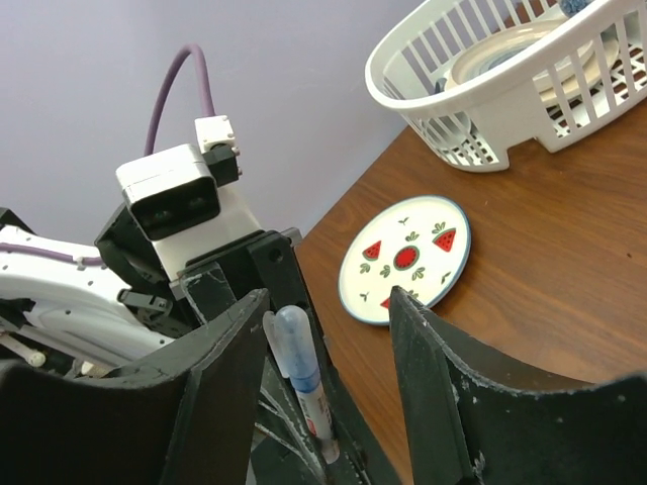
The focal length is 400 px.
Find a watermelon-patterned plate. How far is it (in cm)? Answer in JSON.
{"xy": [411, 248], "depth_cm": 55.3}
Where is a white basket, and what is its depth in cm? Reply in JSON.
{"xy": [475, 121], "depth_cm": 45.7}
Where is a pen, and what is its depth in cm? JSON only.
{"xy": [293, 333], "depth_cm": 13.4}
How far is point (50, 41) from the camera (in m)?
0.54
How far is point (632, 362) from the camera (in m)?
0.32
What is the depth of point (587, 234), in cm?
40.5
